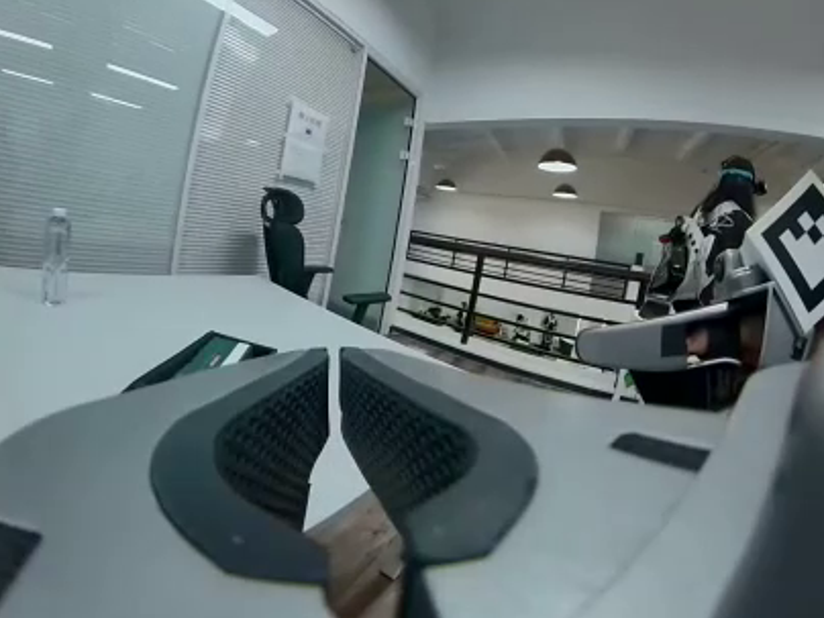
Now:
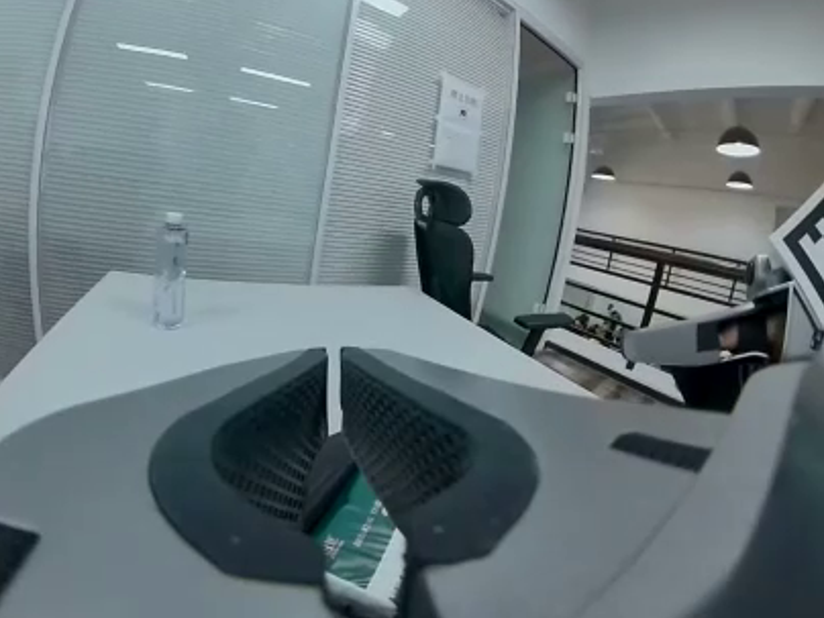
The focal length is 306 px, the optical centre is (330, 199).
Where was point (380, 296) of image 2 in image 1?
[228, 279]
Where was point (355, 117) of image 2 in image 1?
[215, 126]
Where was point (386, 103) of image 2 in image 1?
[241, 118]
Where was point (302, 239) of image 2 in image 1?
[162, 235]
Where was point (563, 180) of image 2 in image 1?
[399, 190]
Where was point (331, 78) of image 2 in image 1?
[197, 85]
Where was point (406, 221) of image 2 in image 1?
[257, 222]
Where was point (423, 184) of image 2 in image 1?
[268, 191]
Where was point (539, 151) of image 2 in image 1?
[377, 166]
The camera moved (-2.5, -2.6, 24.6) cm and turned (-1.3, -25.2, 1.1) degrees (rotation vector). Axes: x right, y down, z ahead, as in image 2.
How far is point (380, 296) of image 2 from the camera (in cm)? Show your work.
In image 1: (228, 279)
Lens distortion: small
With the camera's turn undone = (228, 279) rotated by (1.3, 25.2, -1.1) degrees = (368, 269)
Parallax in y = 269 - 296 = -27 px
Pixels from centre = 269 - 199 = 70 px
Depth = (focal length · move down - pixels from centre · move ahead) / parallax = (306 · (-2.6) - 70 · 24.6) / (-27) = (-795.6 - 1722) / (-27) = -2517.6 / (-27) = 93.2 cm
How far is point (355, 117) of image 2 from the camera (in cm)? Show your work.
In image 1: (215, 126)
Lens distortion: small
With the camera's turn undone = (215, 126) rotated by (1.3, 25.2, -1.1) degrees = (353, 124)
Parallax in y = 124 - 117 = 7 px, too small to triangulate
Depth by eye ≈ 125.8 cm
